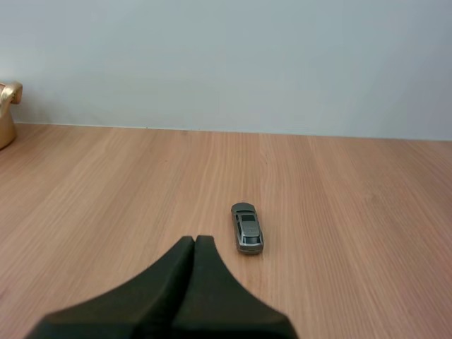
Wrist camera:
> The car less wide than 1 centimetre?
No.
